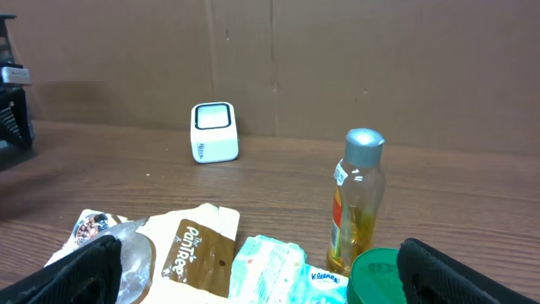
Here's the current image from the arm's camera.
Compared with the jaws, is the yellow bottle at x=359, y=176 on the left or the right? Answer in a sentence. That's right.
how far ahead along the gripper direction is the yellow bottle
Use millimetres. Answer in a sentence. It's 135 mm.
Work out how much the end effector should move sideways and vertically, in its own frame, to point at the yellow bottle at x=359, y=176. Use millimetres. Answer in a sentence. You'd move 78 mm right and 47 mm down.
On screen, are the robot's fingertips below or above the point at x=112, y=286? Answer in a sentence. In the image, the robot's fingertips are above the point at x=112, y=286.
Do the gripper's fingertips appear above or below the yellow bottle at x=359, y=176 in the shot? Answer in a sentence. The gripper's fingertips appear below the yellow bottle at x=359, y=176 in the shot.
